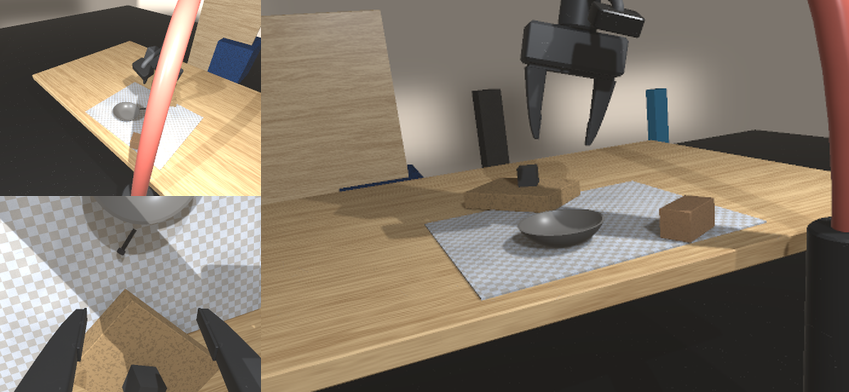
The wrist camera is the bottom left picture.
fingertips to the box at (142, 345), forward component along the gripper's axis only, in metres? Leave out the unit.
0.085
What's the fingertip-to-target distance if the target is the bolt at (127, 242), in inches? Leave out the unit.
4.4
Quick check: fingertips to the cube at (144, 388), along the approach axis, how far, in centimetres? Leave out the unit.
5.0
